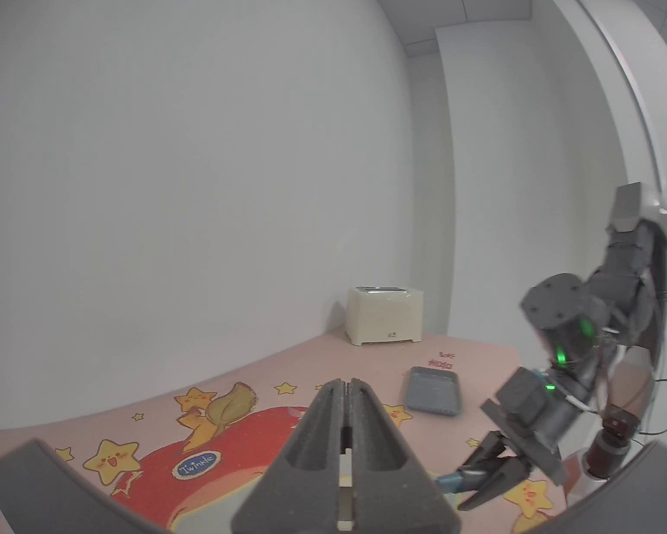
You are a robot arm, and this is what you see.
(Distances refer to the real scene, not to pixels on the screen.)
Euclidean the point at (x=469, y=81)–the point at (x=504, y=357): 66.5 inches
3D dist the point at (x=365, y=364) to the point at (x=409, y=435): 9.7 inches
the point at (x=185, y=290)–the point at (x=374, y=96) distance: 47.7 inches
